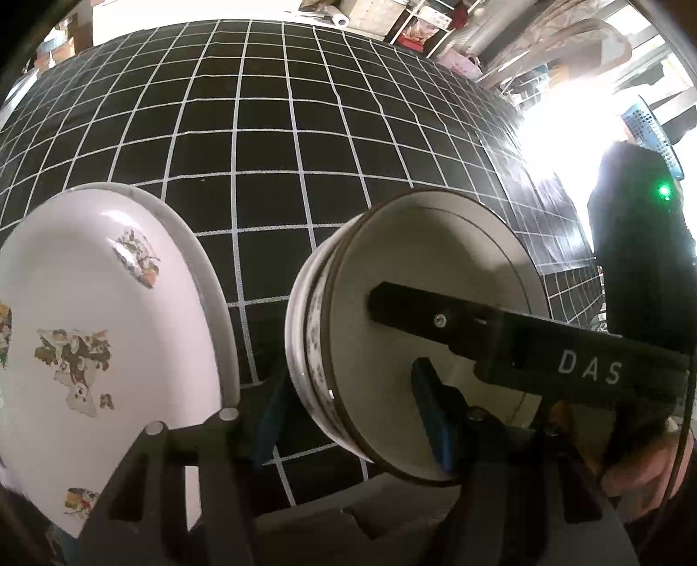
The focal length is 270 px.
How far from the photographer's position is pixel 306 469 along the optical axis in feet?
0.386

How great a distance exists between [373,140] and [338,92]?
73 millimetres

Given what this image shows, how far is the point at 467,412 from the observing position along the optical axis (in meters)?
0.077

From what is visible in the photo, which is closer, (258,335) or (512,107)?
(258,335)

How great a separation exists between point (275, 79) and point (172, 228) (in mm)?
198

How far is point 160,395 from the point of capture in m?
0.093

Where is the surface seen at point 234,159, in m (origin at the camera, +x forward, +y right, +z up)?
(0.148, -0.078, 0.088)

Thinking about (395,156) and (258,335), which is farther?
(395,156)

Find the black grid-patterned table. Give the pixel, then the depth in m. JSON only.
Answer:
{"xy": [270, 130], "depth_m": 0.166}

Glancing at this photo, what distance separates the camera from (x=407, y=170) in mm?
211

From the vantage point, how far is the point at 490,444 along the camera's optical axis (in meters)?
0.061

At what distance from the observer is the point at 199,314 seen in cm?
9.7

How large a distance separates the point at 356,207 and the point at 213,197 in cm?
9.4

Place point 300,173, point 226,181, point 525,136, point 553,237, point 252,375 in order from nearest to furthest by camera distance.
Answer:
1. point 252,375
2. point 226,181
3. point 300,173
4. point 553,237
5. point 525,136

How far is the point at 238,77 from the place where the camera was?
168 millimetres

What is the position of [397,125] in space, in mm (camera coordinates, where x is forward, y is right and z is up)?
(227, 45, 167)

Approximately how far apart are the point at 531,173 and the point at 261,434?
0.524m

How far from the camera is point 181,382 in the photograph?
9.8 cm
